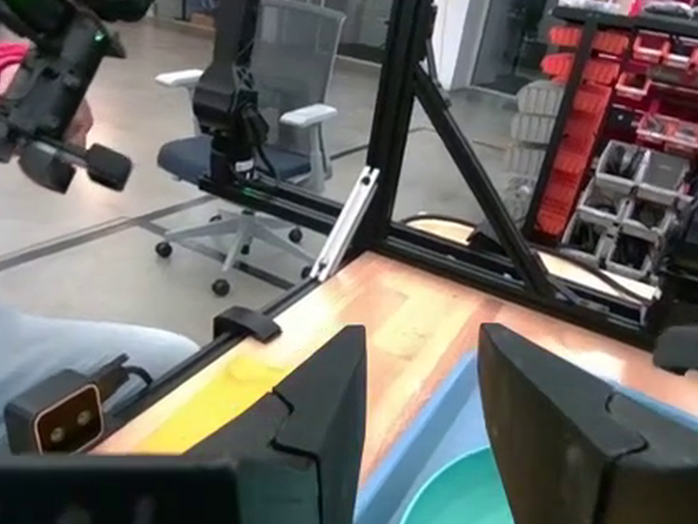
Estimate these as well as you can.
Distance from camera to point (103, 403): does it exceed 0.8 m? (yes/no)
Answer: no
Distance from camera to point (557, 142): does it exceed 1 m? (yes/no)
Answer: yes
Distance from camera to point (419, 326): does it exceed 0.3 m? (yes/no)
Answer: yes
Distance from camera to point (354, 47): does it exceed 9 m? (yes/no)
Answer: no
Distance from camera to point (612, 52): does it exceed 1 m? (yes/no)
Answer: yes
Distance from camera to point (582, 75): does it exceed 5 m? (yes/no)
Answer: no
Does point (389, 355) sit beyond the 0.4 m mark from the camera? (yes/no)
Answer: yes
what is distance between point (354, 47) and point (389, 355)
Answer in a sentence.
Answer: In the real scene, point (354, 47) and point (389, 355) are separated by 5.33 m, point to point.
